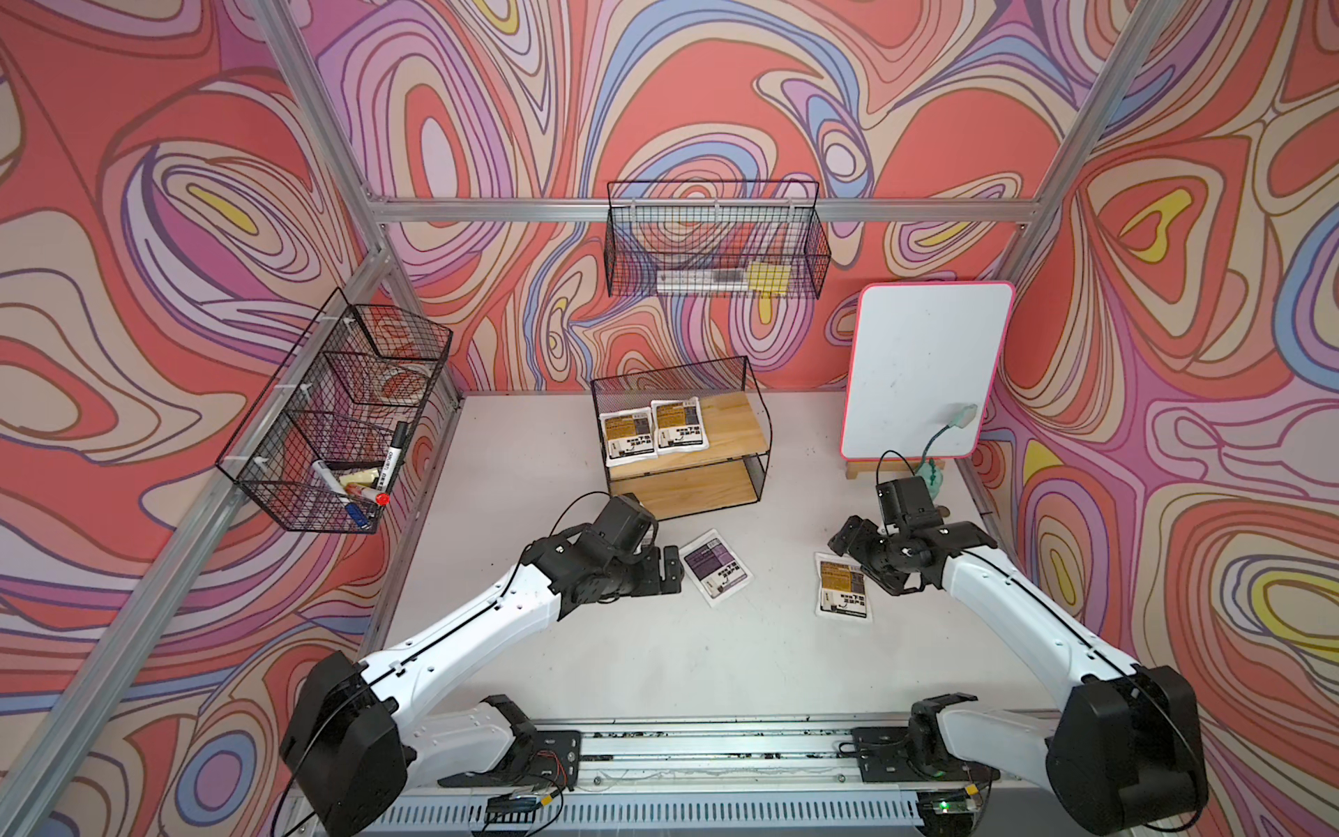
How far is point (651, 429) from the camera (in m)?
0.927
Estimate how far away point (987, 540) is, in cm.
59.3
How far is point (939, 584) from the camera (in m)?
0.600
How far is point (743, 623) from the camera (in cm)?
88.3
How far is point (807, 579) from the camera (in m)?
0.923
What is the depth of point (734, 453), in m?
0.905
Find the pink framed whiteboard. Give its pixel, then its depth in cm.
(911, 366), 96.3 cm
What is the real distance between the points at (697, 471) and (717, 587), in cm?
21.0
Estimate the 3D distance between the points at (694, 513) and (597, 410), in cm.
28.0
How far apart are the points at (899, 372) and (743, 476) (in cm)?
36.3
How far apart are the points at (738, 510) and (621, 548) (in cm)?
44.2
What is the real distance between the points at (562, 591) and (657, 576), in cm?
19.8
